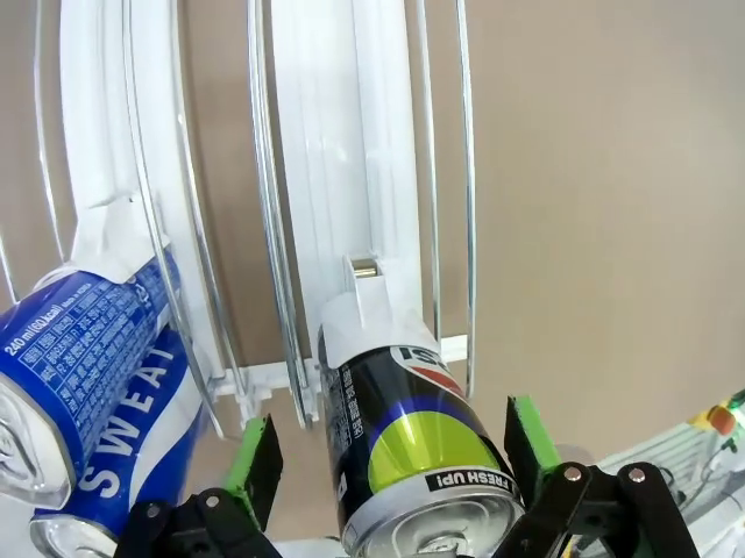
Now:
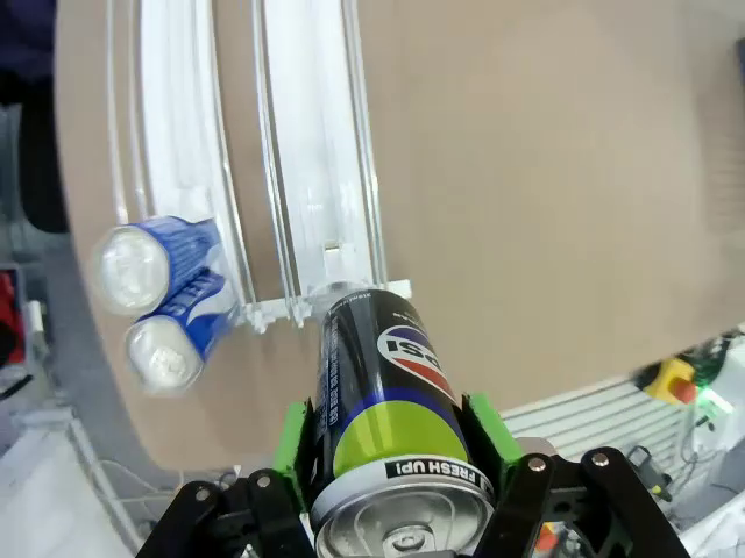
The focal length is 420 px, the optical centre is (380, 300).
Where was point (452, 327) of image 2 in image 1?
[519, 392]
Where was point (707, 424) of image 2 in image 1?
[730, 447]
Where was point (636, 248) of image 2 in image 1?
[729, 285]
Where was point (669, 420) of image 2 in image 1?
[691, 441]
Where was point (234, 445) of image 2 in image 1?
hidden
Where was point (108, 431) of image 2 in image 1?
hidden
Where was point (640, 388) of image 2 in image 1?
hidden
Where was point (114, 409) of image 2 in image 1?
hidden
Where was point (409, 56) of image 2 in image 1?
out of view
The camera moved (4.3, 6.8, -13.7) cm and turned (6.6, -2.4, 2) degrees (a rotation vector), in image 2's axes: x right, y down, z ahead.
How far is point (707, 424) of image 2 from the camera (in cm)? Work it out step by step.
In image 1: (730, 447)
Lens distortion: too large to triangulate
Depth by eye ≈ 65.4 cm
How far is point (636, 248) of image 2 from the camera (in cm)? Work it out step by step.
In image 1: (729, 285)
Lens distortion: too large to triangulate
Depth by eye ≈ 41.8 cm
